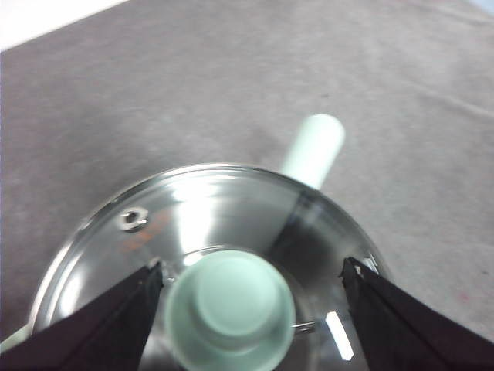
Query: Please find the distance between the lid seen at [187, 212] and the gripper's fingertips.
Result: ~6.5 cm
